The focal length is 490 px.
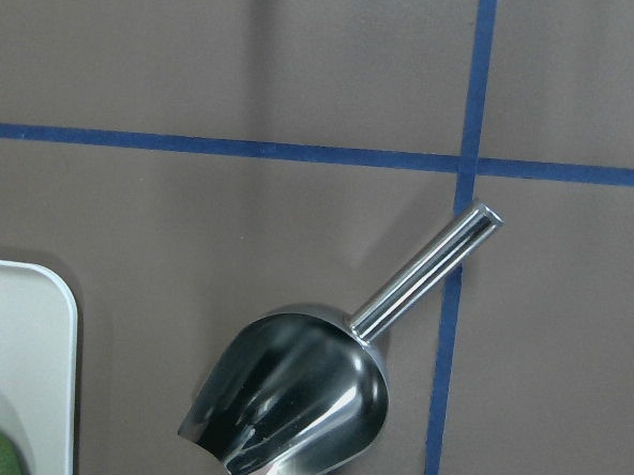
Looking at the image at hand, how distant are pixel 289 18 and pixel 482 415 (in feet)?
0.880

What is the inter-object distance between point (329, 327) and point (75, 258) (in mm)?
181

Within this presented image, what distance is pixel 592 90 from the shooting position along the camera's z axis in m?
0.277

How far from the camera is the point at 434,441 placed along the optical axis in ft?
1.027

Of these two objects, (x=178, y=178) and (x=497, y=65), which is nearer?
(x=497, y=65)

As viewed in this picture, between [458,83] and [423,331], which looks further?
[423,331]

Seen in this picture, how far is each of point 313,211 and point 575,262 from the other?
157 mm

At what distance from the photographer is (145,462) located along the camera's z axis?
339 mm

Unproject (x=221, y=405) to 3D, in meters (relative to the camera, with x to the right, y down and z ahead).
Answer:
(-0.057, 0.100, 0.293)

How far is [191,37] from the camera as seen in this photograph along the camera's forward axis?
300 millimetres

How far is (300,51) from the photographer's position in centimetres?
29.4

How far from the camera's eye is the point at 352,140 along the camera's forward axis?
0.296m

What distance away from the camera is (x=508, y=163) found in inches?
11.31

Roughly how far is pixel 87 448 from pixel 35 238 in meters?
0.151

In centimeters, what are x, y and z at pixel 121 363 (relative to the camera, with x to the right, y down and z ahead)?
(-13.2, 8.5, 33.2)

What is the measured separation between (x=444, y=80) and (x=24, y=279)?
296mm

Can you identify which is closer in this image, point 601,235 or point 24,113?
point 601,235

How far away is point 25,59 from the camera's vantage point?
0.315 m

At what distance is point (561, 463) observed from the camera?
0.306 metres

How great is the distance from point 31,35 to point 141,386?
0.241 meters

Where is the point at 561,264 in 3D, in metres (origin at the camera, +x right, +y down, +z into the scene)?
(0.143, 0.016, 0.291)
